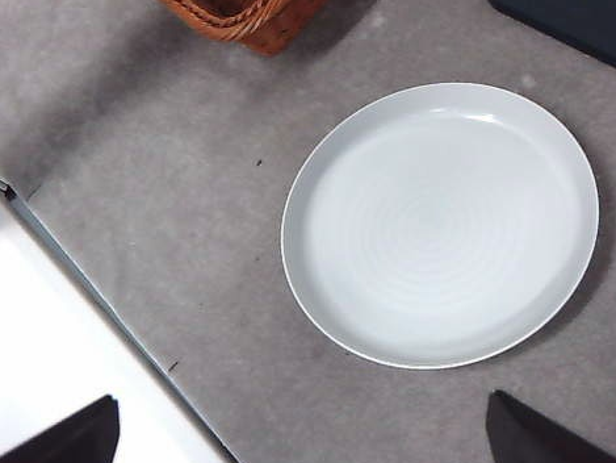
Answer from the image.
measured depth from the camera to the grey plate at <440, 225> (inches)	14
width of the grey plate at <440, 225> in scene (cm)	19
